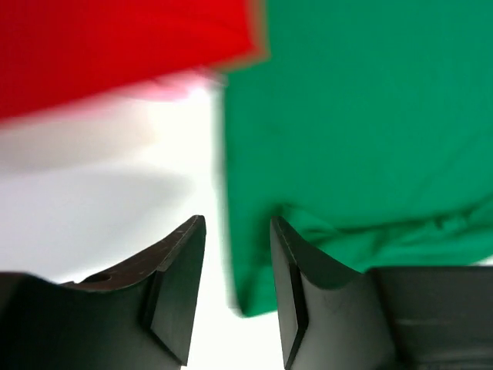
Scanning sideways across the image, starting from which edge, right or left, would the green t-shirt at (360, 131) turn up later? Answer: Left
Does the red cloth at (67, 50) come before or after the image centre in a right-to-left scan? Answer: After
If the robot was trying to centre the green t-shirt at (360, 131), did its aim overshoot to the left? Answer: Yes
